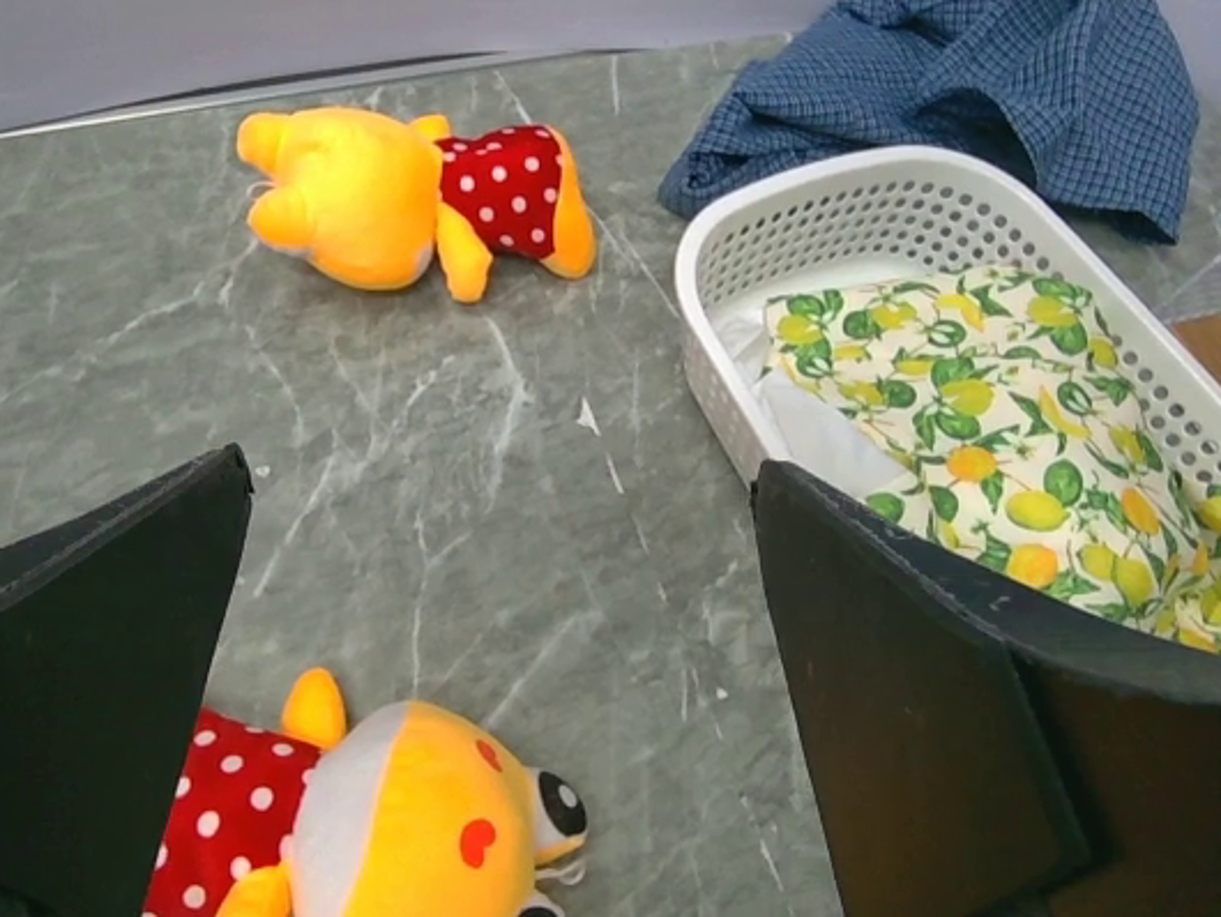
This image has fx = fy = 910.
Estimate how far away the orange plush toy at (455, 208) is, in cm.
50.7
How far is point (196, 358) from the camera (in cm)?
50.0
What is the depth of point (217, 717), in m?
0.372
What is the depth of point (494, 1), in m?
0.629
